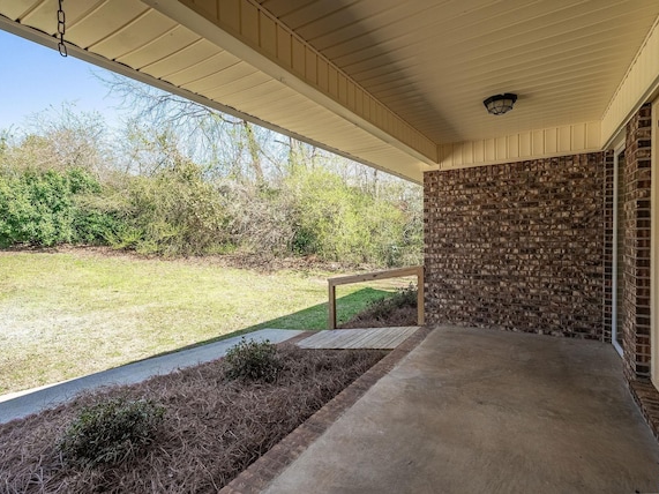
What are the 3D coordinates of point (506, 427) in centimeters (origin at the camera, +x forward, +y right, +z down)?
(240, 123, 126)

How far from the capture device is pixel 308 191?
1274 cm

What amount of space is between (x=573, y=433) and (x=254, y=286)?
30.5 feet

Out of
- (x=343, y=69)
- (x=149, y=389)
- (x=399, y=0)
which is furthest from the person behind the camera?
(x=149, y=389)

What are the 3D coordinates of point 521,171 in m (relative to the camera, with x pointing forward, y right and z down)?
(4.88, 2.72, -1.07)

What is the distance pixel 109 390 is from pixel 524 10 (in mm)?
4862

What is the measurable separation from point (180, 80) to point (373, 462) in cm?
300

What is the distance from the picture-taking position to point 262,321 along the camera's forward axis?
7.99 meters

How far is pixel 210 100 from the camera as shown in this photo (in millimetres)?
3112

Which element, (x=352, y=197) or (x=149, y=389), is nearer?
(x=149, y=389)

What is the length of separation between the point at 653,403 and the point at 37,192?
14.3 meters

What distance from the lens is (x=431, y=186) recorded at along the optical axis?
5.60 m

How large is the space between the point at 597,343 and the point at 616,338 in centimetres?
27

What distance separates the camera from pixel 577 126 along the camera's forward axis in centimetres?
448

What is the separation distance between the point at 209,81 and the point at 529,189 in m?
4.32

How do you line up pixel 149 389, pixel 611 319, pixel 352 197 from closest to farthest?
pixel 149 389
pixel 611 319
pixel 352 197

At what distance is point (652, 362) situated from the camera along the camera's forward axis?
2.66 metres

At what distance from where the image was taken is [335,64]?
2831mm

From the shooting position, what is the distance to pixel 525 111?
4023mm

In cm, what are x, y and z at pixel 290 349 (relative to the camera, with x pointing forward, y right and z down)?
(459, -52, 135)

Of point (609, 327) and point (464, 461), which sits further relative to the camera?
point (609, 327)

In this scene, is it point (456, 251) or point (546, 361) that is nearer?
point (546, 361)

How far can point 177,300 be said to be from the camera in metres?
9.26
